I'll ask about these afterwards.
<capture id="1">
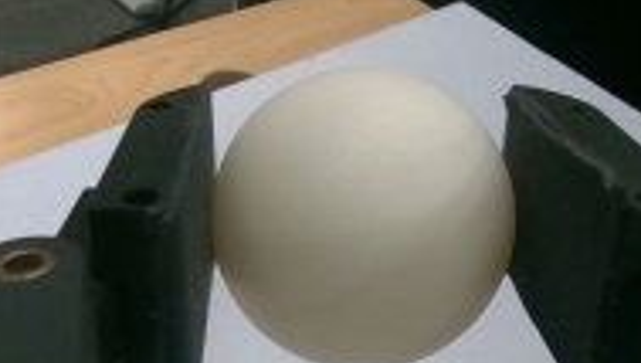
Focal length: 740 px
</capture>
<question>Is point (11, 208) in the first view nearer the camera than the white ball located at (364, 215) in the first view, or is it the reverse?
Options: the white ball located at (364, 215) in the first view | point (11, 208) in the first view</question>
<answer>the white ball located at (364, 215) in the first view</answer>
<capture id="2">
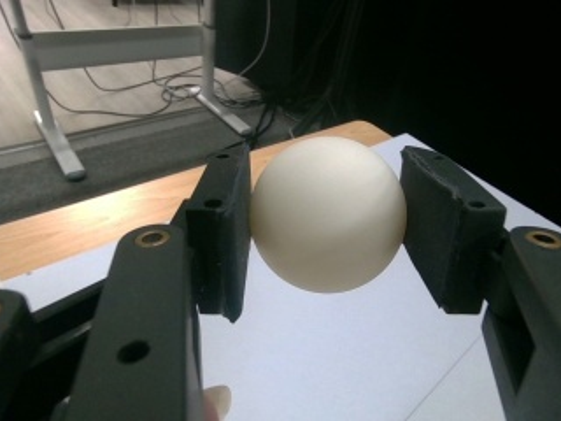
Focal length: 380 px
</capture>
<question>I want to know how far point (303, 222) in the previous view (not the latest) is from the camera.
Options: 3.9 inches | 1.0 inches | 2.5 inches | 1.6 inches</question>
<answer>3.9 inches</answer>
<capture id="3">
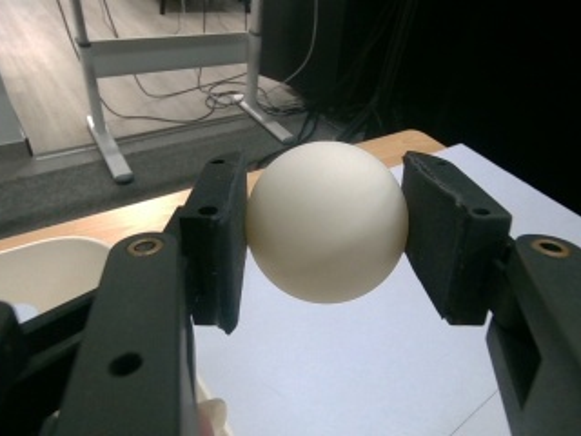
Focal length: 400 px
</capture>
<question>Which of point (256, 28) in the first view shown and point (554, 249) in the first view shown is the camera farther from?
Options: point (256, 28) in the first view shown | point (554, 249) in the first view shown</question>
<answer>point (256, 28) in the first view shown</answer>
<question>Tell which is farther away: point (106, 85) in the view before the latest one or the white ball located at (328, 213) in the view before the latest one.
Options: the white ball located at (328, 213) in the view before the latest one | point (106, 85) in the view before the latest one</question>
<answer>point (106, 85) in the view before the latest one</answer>
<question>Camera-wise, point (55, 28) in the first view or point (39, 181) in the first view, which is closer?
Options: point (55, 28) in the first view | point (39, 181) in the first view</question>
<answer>point (39, 181) in the first view</answer>
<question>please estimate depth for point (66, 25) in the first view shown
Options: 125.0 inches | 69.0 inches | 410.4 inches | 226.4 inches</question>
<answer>69.0 inches</answer>
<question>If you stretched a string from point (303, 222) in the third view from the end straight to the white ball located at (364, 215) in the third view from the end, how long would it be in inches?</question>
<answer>0.3 inches</answer>
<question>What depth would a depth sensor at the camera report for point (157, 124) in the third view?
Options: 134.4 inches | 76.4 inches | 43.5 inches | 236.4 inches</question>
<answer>76.4 inches</answer>
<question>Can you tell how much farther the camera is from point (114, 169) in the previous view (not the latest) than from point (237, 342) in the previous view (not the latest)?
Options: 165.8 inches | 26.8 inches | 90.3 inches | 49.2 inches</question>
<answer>49.2 inches</answer>
